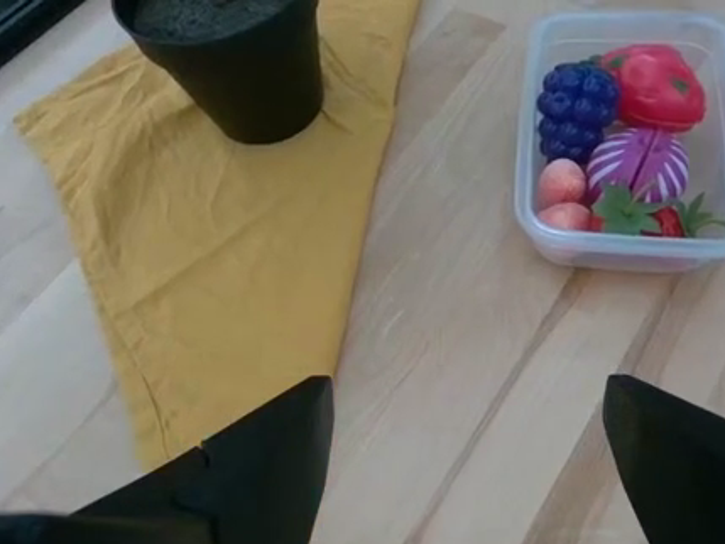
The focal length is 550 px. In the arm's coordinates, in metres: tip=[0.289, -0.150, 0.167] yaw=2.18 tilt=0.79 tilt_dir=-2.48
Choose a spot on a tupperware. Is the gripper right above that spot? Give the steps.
Tupperware: pixel (641, 254)
Where the gripper would land: (465, 498)
Offset right in the picture ≈ 0.088 m
Offset up in the picture ≈ 0.107 m
Picture right, in the arm's axes = (cos(yaw), sin(yaw)) = (cos(2.18), sin(2.18)) = (-0.572, 0.820)
Picture up, in the arm's axes = (-sin(yaw), cos(yaw)) = (-0.820, -0.572)
Move = offset right × picture right + offset up × picture up = 0.088 × (-0.572, 0.820) + 0.107 × (-0.820, -0.572) = (-0.138, 0.011) m
Target = tip + move = (0.289, -0.150) + (-0.138, 0.011) = (0.151, -0.139) m
Length of the move = √((-0.138)² + 0.011²) = 0.138 m
Lined up (within 0.02 m)? 0.138 ≥ 0.02, so no
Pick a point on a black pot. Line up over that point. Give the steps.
Black pot: pixel (225, 61)
Where the gripper would land: (465, 498)
Offset right in the picture ≈ -0.126 m
Offset up in the picture ≈ 0.225 m
Picture right, in the arm's axes = (cos(yaw), sin(yaw)) = (cos(2.18), sin(2.18)) = (-0.572, 0.820)
Picture up, in the arm's axes = (-sin(yaw), cos(yaw)) = (-0.820, -0.572)
Move = offset right × picture right + offset up × picture up = -0.126 × (-0.572, 0.820) + 0.225 × (-0.820, -0.572) = (-0.112, -0.232) m
Target = tip + move = (0.289, -0.150) + (-0.112, -0.232) = (0.177, -0.382) m
Length of the move = √((-0.112)² + (-0.232)²) = 0.258 m
Lined up before the move (within 0.02 m)? 0.258 ≥ 0.02, so no
